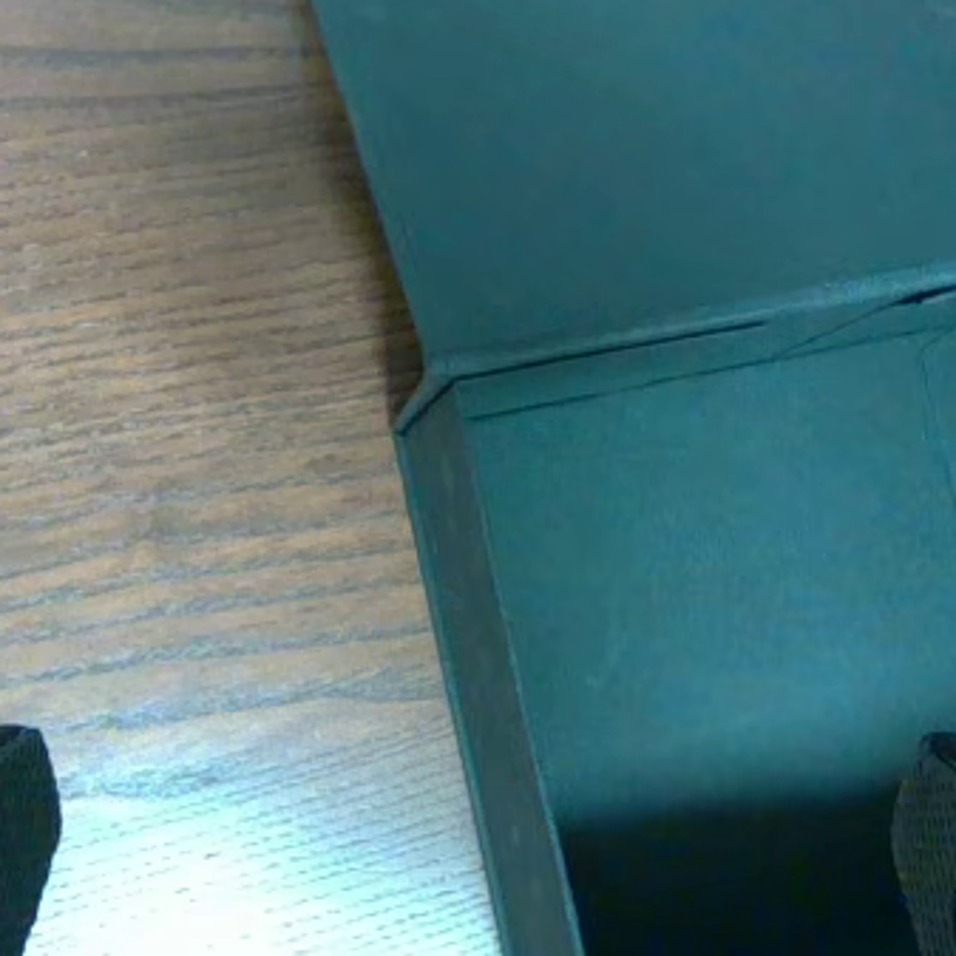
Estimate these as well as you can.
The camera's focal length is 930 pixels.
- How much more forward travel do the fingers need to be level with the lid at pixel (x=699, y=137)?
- Estimated 18.2 centimetres.
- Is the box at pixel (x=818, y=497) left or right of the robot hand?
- That's right.
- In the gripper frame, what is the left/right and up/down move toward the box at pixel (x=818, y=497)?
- Shift 11.3 centimetres to the right and 7.2 centimetres down.
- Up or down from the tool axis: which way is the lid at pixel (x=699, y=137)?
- For pointing at the lid at pixel (x=699, y=137), the required vertical shift in gripper coordinates is up.
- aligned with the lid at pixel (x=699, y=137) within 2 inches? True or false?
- false
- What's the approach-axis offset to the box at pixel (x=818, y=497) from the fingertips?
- The box at pixel (x=818, y=497) is 19.0 centimetres ahead.
